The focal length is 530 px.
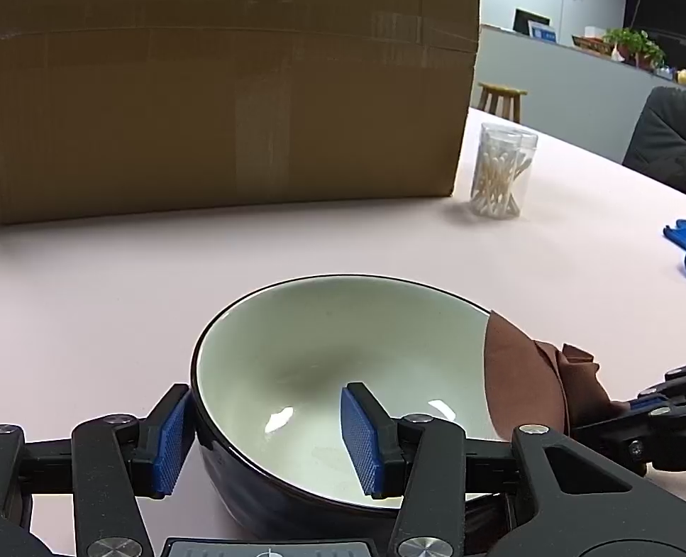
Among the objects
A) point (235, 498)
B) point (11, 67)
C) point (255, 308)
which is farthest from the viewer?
point (11, 67)

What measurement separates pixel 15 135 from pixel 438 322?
0.309 meters

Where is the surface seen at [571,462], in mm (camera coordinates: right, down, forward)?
(43, 33, 87)

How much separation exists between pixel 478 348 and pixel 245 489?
0.098 meters

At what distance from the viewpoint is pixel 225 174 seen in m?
0.397

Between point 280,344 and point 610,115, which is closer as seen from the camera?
point 280,344

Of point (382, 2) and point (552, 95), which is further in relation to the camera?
point (552, 95)

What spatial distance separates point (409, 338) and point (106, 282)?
0.187m

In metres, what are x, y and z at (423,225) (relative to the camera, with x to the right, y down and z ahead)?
(0.066, -0.043, 0.428)

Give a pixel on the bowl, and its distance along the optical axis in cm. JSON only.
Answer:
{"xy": [283, 369], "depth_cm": 17.7}

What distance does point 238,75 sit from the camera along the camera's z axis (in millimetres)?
362

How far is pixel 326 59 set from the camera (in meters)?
0.385

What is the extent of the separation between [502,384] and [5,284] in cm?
26.8

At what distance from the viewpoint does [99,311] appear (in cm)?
25.6

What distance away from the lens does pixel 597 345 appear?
289 mm

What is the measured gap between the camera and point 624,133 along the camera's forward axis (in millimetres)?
3214

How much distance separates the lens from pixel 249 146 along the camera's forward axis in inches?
15.50

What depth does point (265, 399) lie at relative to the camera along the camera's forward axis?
0.171m
